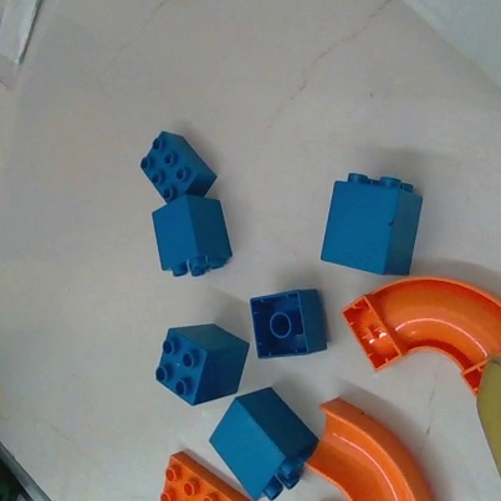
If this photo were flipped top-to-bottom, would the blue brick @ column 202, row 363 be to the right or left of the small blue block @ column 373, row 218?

Left.

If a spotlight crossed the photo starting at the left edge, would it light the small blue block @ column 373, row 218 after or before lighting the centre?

After.

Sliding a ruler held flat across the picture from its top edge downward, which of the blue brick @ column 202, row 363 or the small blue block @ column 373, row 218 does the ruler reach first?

The small blue block.

